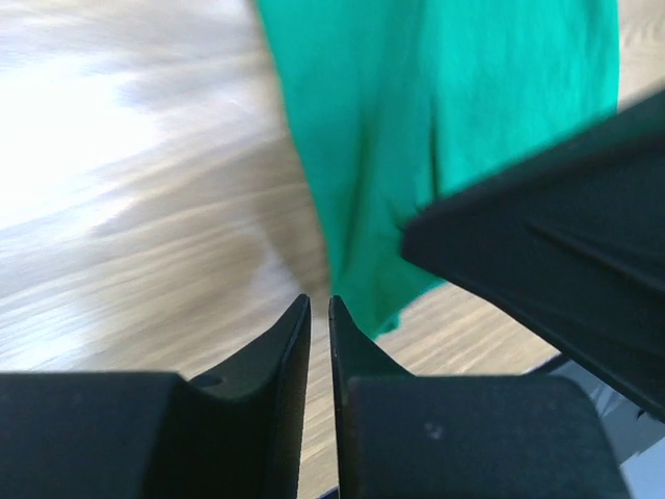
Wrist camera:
From where the picture was taken, pixel (313, 182) is about 190 millimeters away.
The estimated depth of pixel (594, 43) from the camera is 238 millimeters.
Measured point to point, pixel (643, 191) and pixel (594, 43) are 229 millimeters apart.
In this image, the depth of pixel (241, 98) is roughly 174 millimeters.
Weighing pixel (47, 190) against pixel (362, 112) for camera distance, the nearer is pixel (47, 190).
Out of pixel (643, 191) and pixel (80, 281), closest to the camera is pixel (643, 191).
The 3D distance between pixel (47, 190) and pixel (241, 98) comes to 85 millimeters.
Pixel (313, 182) and pixel (80, 281) sit about 107 millimeters from each other.
